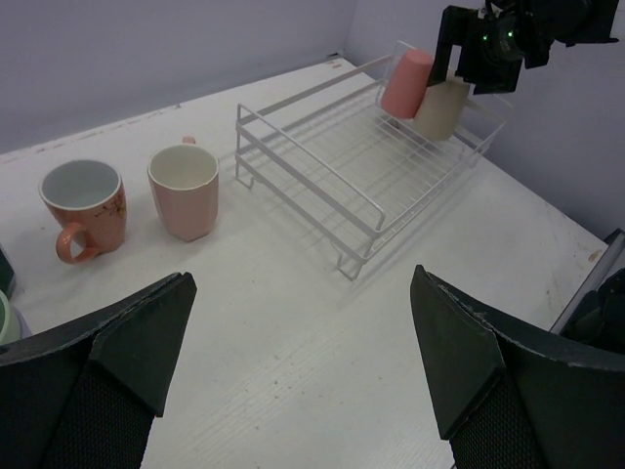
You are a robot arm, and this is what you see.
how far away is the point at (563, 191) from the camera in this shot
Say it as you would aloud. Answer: Seventy-four centimetres.
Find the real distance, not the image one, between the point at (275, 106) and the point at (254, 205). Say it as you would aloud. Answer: Fifteen centimetres.
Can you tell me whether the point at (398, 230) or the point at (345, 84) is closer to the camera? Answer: The point at (398, 230).
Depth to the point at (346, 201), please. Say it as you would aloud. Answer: Sixty-two centimetres.
